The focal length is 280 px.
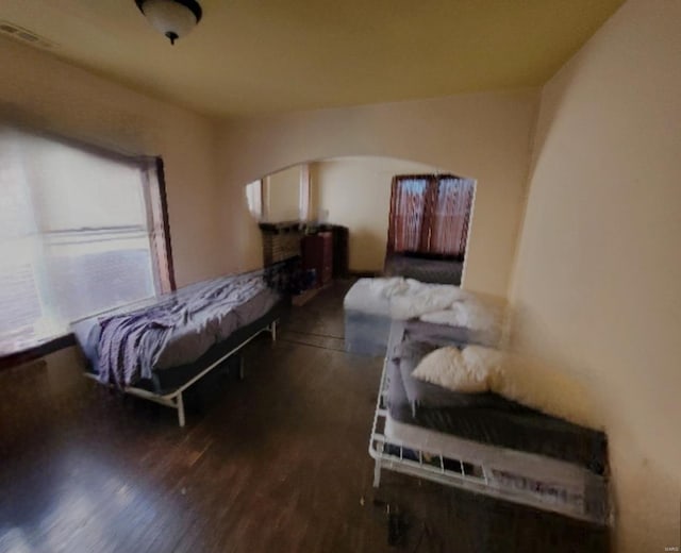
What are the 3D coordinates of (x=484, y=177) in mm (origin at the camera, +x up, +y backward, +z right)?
(863, -2416, 1251)

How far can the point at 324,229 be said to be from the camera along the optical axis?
520 cm

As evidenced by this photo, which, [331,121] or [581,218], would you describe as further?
[331,121]

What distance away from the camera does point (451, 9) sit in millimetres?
1261

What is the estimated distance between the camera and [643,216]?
978mm

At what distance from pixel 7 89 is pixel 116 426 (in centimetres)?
211

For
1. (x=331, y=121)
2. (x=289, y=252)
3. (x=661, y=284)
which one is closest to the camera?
(x=661, y=284)

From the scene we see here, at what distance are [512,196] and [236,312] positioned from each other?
2521mm

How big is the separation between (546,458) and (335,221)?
5.25 m

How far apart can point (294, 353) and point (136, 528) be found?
167 cm

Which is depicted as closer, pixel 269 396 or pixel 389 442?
pixel 389 442

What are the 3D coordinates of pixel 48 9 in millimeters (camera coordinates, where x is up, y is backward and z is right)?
(1259, -1311, -1375)

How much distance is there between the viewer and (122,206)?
2330 millimetres

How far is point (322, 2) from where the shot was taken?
1.23 m

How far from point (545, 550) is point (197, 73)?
3.30 metres

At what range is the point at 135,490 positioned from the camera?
4.63 feet

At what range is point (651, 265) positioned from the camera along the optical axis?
36.1 inches

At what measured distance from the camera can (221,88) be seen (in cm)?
224

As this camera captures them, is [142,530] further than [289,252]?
No

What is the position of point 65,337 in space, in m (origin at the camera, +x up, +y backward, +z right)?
(-0.43, -1.94, -1.92)

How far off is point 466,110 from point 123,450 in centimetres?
345

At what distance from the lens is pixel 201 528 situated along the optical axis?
4.12 feet

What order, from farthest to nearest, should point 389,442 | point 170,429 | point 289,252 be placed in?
point 289,252
point 170,429
point 389,442
